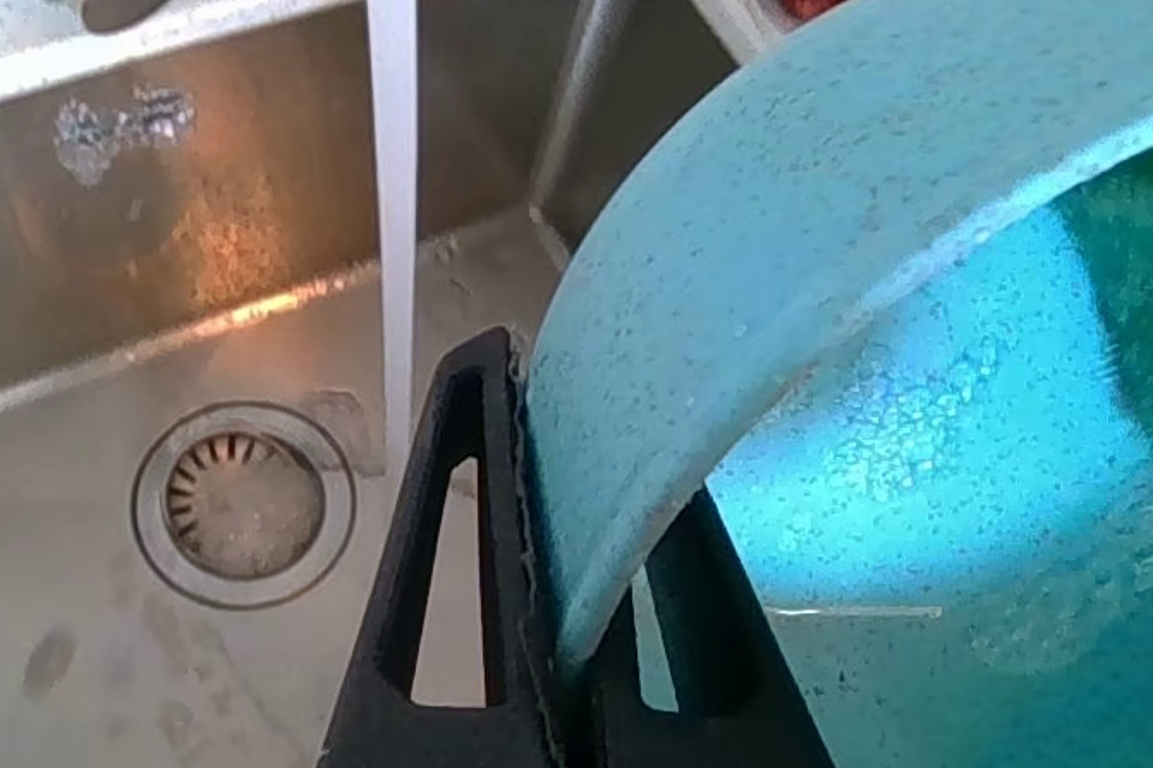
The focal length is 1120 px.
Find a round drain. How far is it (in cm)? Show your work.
Position in the image: (239, 502)
Edges: (133, 505), (353, 505)
Size in pixels = 353 - 133 = 220 px
Real size: about 11.6 cm
Distance from the camera = focal length * real size / size in pixels = 1120 * 11.6 / 220 = 59.1 cm
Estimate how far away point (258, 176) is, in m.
0.546
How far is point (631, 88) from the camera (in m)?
0.563
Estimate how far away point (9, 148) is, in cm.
45.9
